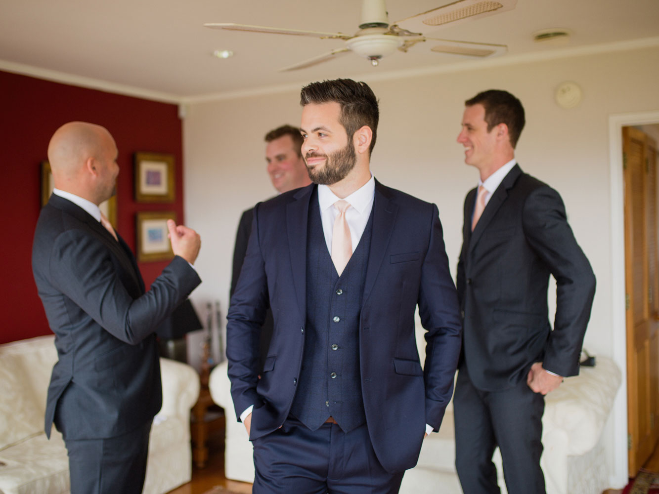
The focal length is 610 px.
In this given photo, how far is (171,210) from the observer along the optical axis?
550cm

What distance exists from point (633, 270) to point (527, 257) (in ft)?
6.87

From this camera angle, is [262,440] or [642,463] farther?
[642,463]

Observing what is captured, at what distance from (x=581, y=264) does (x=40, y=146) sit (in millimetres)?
3752

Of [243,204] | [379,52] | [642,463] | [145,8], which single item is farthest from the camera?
[243,204]

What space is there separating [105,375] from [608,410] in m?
2.68

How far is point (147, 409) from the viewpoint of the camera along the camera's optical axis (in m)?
2.14

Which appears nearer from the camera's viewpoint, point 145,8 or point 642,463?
point 145,8

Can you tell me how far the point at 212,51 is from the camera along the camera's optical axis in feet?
12.8

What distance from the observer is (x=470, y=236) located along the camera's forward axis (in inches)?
97.7

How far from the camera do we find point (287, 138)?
120 inches

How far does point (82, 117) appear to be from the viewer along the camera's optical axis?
4.64 m

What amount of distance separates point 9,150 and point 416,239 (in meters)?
3.47

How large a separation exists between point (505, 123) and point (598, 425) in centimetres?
172

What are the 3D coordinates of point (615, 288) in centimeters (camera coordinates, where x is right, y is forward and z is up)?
(181, 385, -26)

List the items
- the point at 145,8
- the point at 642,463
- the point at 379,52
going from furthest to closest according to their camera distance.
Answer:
the point at 642,463
the point at 145,8
the point at 379,52

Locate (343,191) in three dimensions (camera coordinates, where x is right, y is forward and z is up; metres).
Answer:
(0.04, 1.78, 0.16)

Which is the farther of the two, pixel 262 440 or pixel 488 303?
pixel 488 303

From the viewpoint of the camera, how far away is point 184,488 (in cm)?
387

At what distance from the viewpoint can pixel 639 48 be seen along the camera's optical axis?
3.70m

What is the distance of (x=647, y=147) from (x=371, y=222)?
3.39 metres

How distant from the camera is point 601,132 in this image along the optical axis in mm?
3858

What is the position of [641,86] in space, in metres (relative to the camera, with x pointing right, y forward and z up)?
(1.91, 3.72, 0.98)
